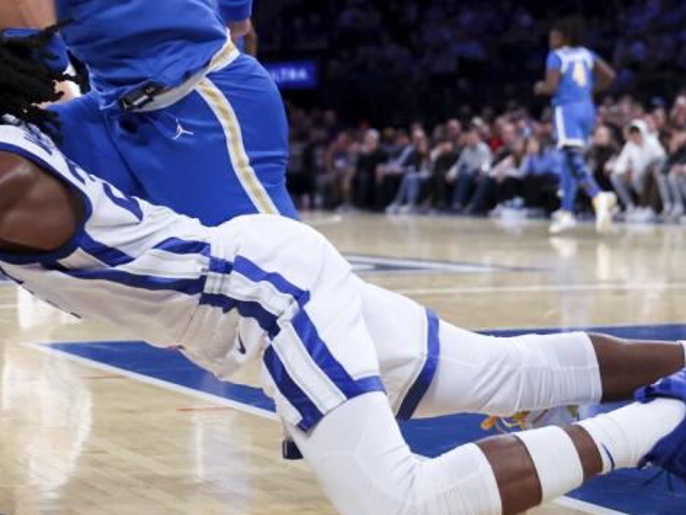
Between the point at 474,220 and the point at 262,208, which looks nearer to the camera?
the point at 262,208

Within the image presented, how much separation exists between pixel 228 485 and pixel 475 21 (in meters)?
25.7

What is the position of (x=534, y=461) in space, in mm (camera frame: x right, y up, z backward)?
(404, -433, -3517)

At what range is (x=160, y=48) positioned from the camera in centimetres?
391

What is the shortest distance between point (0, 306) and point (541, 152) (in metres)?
13.2

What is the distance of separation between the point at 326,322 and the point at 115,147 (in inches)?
30.8

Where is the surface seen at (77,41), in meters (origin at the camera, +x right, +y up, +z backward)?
(-0.65, 0.53, -3.94)

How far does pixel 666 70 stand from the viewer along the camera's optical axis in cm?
2437

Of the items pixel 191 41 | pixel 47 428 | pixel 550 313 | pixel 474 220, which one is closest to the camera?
pixel 191 41

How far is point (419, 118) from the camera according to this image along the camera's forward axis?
90.3ft

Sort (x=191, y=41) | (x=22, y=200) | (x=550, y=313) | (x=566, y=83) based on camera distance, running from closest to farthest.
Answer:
(x=22, y=200)
(x=191, y=41)
(x=550, y=313)
(x=566, y=83)

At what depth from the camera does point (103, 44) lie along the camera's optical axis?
3.90 meters

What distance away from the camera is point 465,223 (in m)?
19.8

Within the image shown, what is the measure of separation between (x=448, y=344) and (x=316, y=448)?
534 millimetres

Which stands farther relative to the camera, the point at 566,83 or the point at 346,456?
the point at 566,83

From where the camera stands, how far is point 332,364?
3390 mm

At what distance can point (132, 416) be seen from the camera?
5.27 metres

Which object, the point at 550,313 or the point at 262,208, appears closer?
the point at 262,208

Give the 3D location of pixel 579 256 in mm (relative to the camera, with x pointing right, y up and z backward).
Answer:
(1857, 10, -13002)

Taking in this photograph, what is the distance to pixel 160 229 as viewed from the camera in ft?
11.3

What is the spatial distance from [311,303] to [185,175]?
1.97 ft

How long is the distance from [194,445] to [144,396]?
0.93m

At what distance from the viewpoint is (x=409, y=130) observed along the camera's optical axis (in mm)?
27632
